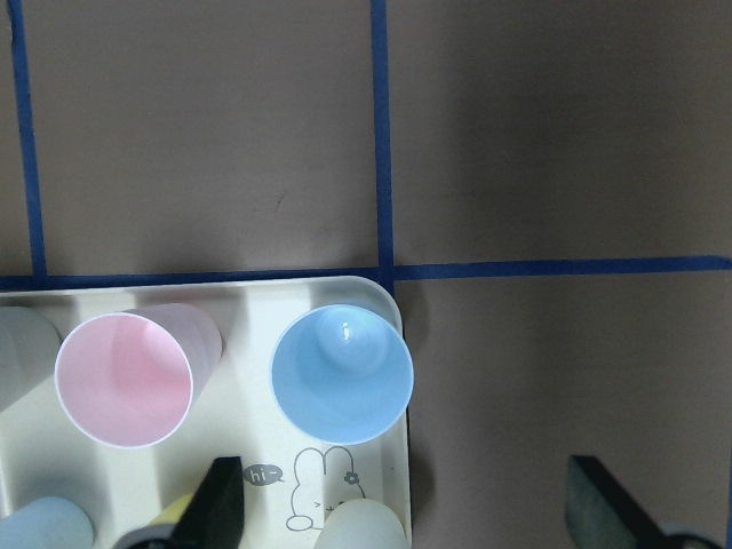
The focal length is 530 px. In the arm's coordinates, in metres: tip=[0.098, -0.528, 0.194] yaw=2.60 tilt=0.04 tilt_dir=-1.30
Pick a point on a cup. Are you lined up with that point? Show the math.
Cup: pixel (135, 366)
Where the gripper would land: (400, 360)
Gap right in the picture ≈ -0.171 m
Gap up in the picture ≈ -0.012 m
Picture right, in the arm's axes = (cos(yaw), sin(yaw)) = (cos(2.60), sin(2.60)) = (-0.857, 0.516)
Picture up, in the arm's axes = (-sin(yaw), cos(yaw)) = (-0.516, -0.857)
Move = gap right × picture right + gap up × picture up = -0.171 × (-0.857, 0.516) + (-0.012) × (-0.516, -0.857) = (0.153, -0.078) m
Target = tip + move = (0.098, -0.528) + (0.153, -0.078) = (0.251, -0.606) m
Length of the move = √(0.153² + (-0.078)²) = 0.172 m
Lined up (within 0.02 m)? 0.172 ≥ 0.02, so no
